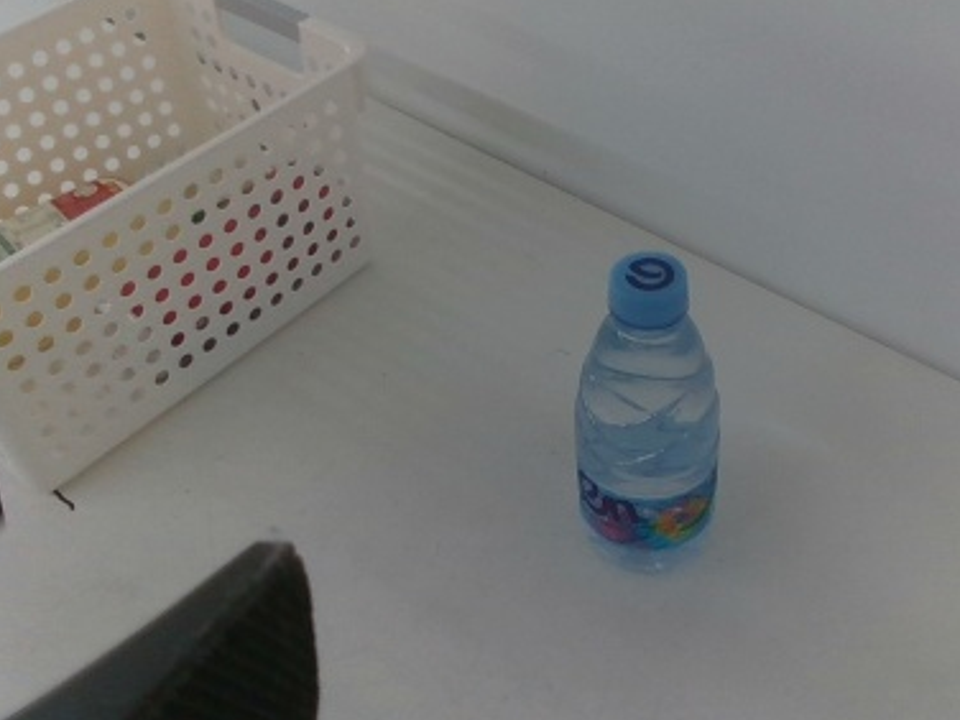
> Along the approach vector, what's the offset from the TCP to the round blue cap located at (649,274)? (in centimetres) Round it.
33 centimetres
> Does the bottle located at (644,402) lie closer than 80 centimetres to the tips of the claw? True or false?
true
